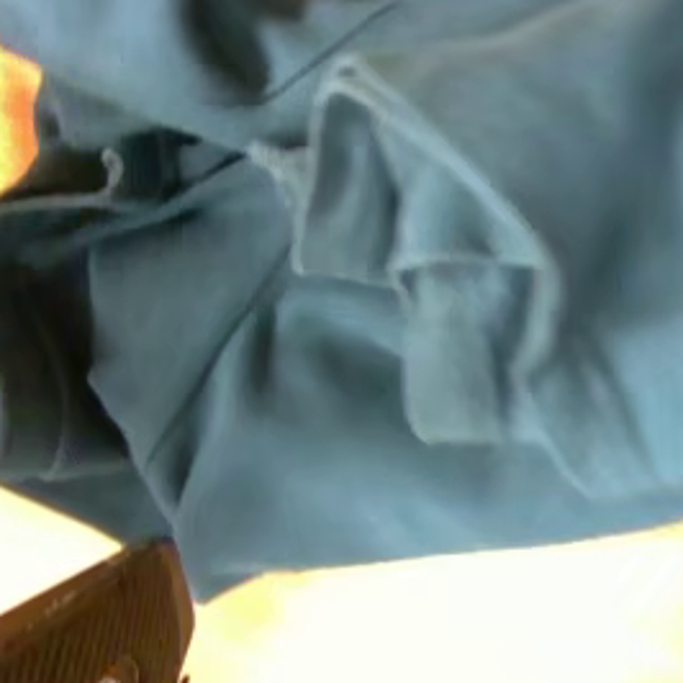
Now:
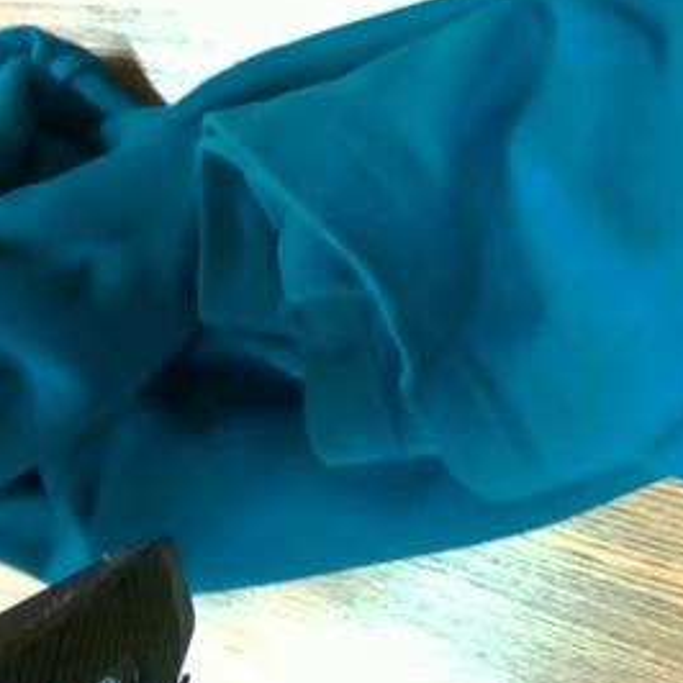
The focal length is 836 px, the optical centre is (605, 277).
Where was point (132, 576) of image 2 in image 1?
on the gripper
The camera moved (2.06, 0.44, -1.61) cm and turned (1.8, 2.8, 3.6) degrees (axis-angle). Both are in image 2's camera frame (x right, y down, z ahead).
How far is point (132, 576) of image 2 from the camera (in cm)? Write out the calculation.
Match in image 1: it moves with the camera, so can't triangulate
Estimated depth ≈ 8.2 cm
